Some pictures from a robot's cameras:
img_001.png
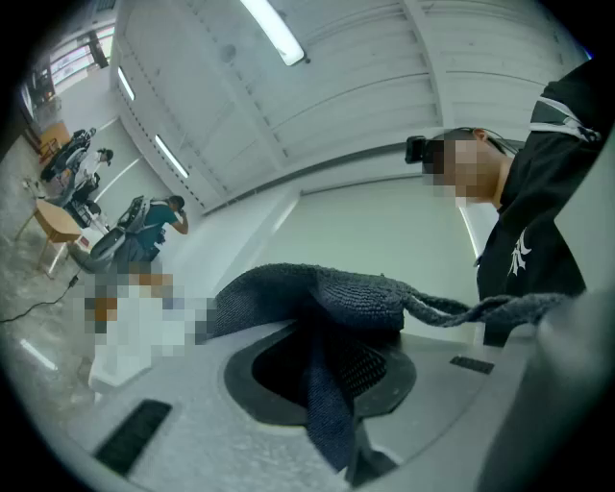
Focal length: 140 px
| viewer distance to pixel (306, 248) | 1.11 metres. |
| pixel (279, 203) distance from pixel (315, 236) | 0.74 metres. |
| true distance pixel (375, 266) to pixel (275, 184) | 2.04 metres. |
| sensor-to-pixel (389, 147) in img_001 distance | 1.20 metres. |
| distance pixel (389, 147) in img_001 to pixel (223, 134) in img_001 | 2.52 metres. |
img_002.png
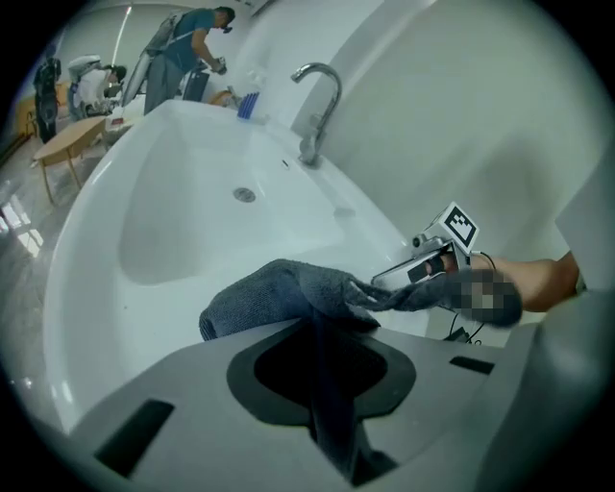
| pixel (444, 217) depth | 0.17 metres. |
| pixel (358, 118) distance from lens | 0.48 metres. |
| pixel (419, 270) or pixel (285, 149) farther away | Pixel (285, 149). |
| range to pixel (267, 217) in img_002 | 0.39 metres. |
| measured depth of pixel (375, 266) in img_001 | 0.75 metres. |
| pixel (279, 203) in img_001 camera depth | 1.61 metres. |
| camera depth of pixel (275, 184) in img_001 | 2.19 metres. |
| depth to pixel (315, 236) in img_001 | 1.15 metres. |
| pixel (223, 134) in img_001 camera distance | 1.86 metres. |
